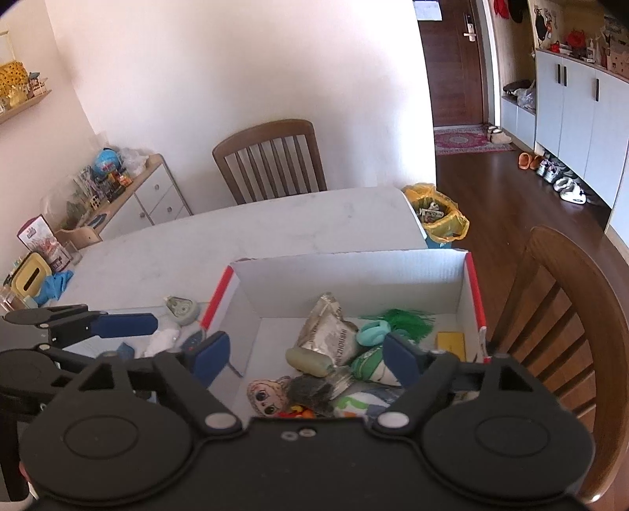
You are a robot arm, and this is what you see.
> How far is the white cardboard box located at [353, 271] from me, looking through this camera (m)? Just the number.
0.322
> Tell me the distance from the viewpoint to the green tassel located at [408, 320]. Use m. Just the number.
0.336
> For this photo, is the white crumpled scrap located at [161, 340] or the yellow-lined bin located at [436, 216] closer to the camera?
white crumpled scrap
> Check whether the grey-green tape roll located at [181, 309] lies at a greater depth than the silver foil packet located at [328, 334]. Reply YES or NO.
YES
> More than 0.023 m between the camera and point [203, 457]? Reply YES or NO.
YES
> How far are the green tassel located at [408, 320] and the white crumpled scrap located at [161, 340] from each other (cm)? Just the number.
36.5
